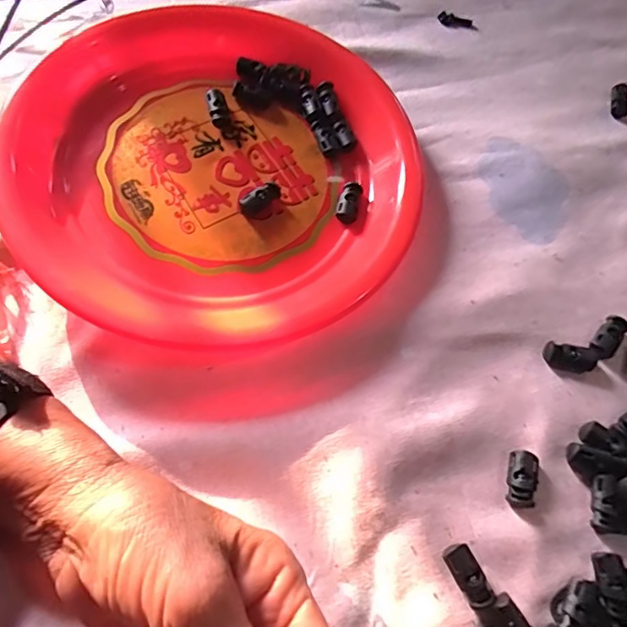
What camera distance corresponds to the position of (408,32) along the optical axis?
0.394 metres

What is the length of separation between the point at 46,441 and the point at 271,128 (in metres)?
0.242

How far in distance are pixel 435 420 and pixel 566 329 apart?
0.105 metres

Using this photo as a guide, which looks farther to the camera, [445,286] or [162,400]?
[445,286]

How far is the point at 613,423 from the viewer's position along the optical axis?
0.290m

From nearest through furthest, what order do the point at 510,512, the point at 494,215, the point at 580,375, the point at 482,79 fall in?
the point at 510,512, the point at 580,375, the point at 494,215, the point at 482,79

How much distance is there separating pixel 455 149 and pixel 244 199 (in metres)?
0.158

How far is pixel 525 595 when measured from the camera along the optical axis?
0.252 meters

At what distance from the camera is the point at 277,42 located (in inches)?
13.55

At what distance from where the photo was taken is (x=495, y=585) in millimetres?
254

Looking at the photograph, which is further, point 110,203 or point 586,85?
point 586,85

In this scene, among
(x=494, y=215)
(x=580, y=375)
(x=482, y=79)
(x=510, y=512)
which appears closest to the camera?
(x=510, y=512)

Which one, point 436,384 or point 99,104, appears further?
point 99,104

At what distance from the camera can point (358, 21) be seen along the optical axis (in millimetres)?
392

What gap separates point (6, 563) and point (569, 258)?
35.7cm

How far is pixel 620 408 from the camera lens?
0.294m

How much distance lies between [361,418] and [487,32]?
1.120ft

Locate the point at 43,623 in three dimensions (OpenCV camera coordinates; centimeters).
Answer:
(-11.9, 13.5, 21.6)

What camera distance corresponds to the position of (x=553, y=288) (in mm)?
318

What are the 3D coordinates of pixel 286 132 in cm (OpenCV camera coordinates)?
(-1.9, -12.7, 33.9)

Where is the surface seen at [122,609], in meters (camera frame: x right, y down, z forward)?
(-0.067, 0.103, 0.173)

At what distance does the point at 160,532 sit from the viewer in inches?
7.08

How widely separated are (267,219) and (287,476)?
0.153 m
